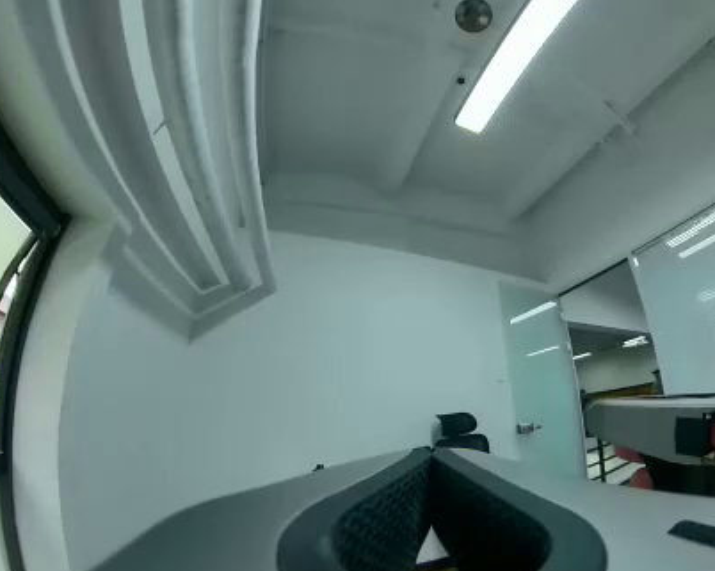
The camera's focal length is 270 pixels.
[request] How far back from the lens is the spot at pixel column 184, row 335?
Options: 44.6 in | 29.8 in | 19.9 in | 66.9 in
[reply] 66.9 in
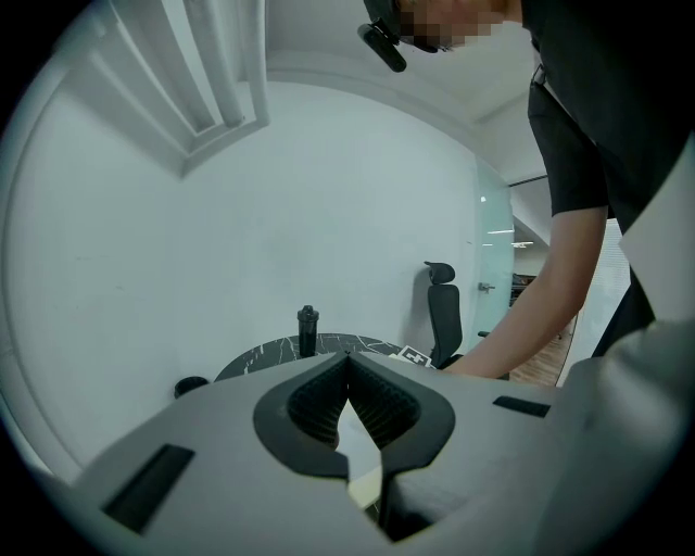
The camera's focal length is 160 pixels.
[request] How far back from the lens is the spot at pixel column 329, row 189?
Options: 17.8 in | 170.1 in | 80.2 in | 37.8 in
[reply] 37.8 in
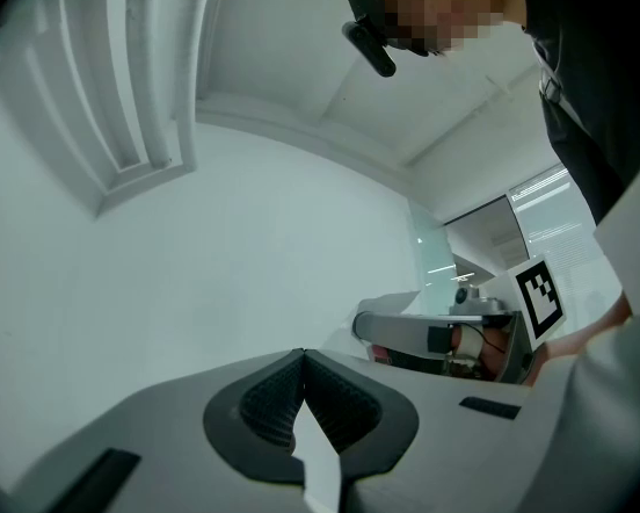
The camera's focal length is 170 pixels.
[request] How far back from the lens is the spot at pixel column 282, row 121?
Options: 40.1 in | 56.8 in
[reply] 56.8 in
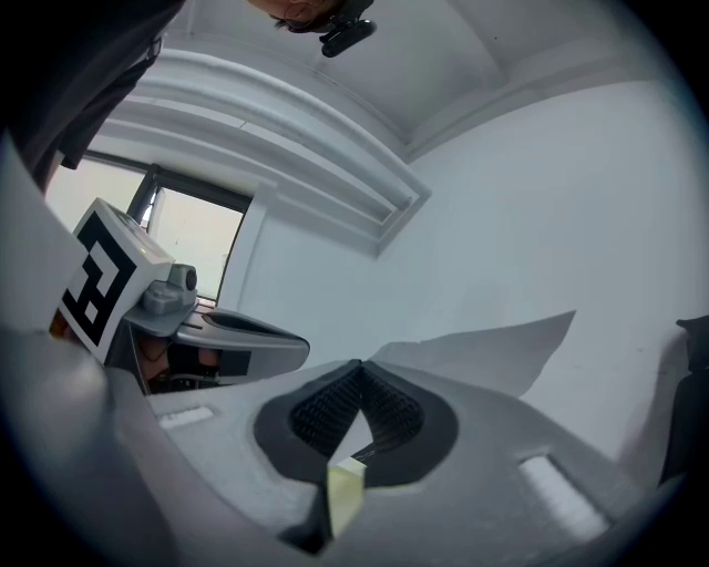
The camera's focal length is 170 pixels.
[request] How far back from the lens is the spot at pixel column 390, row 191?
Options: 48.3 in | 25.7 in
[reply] 48.3 in
